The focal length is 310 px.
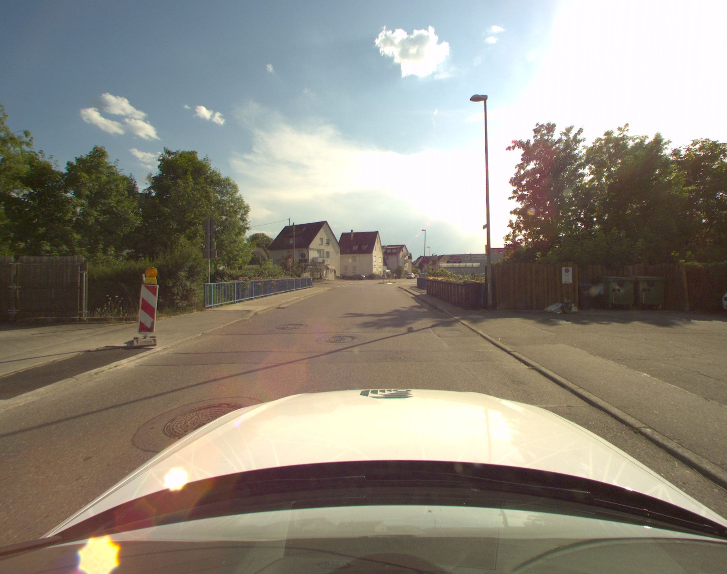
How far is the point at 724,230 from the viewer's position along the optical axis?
18.0 metres

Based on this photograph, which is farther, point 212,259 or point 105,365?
point 212,259

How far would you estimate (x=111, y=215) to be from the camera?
59.1 ft

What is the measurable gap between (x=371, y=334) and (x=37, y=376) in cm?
606

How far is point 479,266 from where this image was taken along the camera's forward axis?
151 ft

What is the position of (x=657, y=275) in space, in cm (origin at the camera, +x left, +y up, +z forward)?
(-1194, 48, 1200)

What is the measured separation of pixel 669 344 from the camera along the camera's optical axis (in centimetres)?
623

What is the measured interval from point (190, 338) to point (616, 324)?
11.6m

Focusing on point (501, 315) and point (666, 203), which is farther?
point (666, 203)

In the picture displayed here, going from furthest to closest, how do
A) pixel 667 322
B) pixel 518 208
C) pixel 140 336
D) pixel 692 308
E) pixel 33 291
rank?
pixel 518 208 > pixel 692 308 > pixel 33 291 > pixel 667 322 > pixel 140 336

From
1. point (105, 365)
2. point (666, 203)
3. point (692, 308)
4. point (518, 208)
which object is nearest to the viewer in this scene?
point (105, 365)

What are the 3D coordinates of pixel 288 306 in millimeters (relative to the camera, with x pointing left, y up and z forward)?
(3470, -891, 14985)

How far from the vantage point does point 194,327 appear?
9402mm

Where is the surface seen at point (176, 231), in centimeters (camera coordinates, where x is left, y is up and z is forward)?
(1130, 338, 1963)

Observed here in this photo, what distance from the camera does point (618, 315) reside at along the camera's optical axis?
10.5 meters

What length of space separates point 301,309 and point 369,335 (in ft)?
20.5

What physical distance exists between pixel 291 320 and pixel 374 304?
5283 mm

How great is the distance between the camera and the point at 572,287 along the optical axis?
1130 centimetres

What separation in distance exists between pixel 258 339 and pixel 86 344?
350 centimetres

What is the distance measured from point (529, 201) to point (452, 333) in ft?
63.0

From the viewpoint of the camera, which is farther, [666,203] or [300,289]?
[300,289]

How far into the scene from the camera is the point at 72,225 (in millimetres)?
16328

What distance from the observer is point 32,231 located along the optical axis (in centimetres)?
1578
